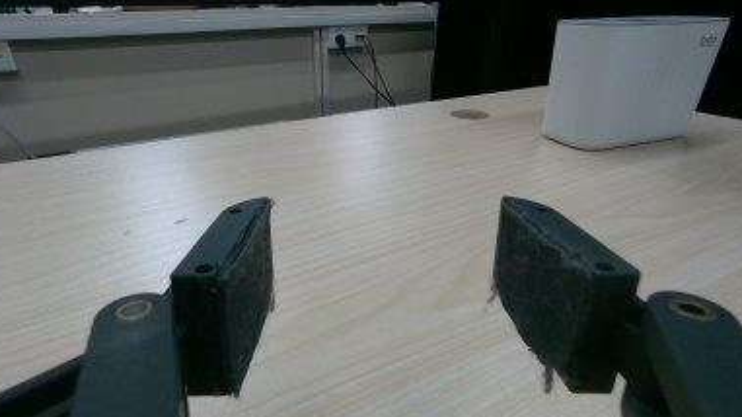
Give me the width of the white container at x=631, y=65, please. [centimeters]
~14.4 centimetres
